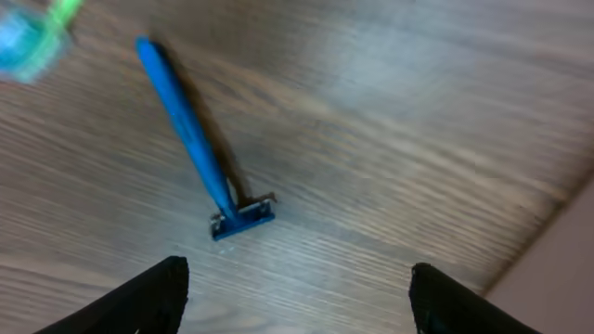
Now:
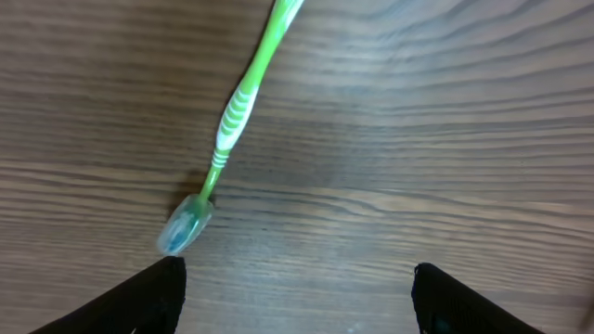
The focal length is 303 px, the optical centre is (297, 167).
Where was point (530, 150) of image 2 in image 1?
[462, 75]
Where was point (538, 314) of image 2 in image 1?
hidden
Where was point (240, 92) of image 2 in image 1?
out of view
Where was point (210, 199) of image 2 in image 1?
[70, 30]
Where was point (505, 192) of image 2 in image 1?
[425, 121]
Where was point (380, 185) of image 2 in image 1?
[282, 69]
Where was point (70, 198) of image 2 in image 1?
out of view
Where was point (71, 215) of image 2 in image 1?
out of view
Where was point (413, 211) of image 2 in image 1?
[316, 115]
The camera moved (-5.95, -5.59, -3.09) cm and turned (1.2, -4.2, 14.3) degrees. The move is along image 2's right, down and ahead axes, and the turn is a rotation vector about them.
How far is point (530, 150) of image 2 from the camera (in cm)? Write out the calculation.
Match in image 1: (462, 75)
Lens distortion: small
Corrected for the turn = (462, 75) rotated by (-1.2, 4.2, -14.3) degrees = (462, 36)
Parallax in y = 36 - 150 = -114 px
Pixels from centre = 36 - 167 = -131 px
Depth = (focal length * move down - pixels from centre * move ahead) / parallax = (303 * (-5.59) - (-131) * (-3.09)) / (-114) = (-1693.77 - 404.79) / (-114) = -2098.56 / (-114) = 18.4 cm
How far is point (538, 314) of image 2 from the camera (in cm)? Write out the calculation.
Match in image 1: hidden, so can't triangulate
Depth by eye ~ 22.9 cm
